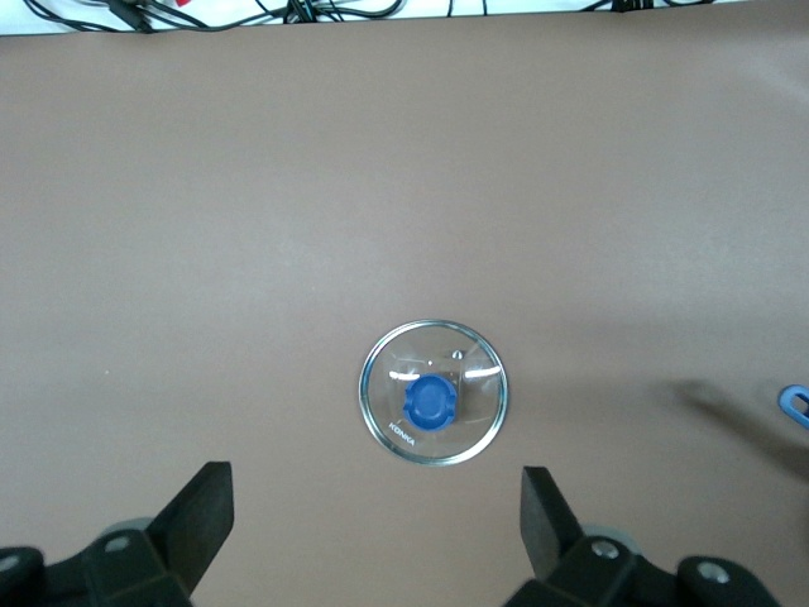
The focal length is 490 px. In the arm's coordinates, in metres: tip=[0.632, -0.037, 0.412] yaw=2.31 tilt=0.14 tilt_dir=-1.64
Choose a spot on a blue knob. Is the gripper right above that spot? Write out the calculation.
Blue knob: at (431, 397)
Spot straight below the gripper: (434, 365)
Gap right in the picture ≈ -0.002 m
Gap up in the picture ≈ -0.029 m
Picture right, in the arm's axes = (cos(yaw), sin(yaw)) = (cos(2.31), sin(2.31)) = (-0.674, 0.739)
Picture up, in the arm's axes = (-sin(yaw), cos(yaw)) = (-0.739, -0.674)
Move = gap right · picture right + gap up · picture up = -0.002 · (-0.674, 0.739) + (-0.029) · (-0.739, -0.674) = (0.023, 0.018) m
New position = tip + move = (0.632, -0.037) + (0.023, 0.018) = (0.655, -0.019) m
Distance to move = √(0.023² + 0.018²) = 0.029 m
Lined up (within 0.02 m)? 0.029 ≥ 0.02, so no
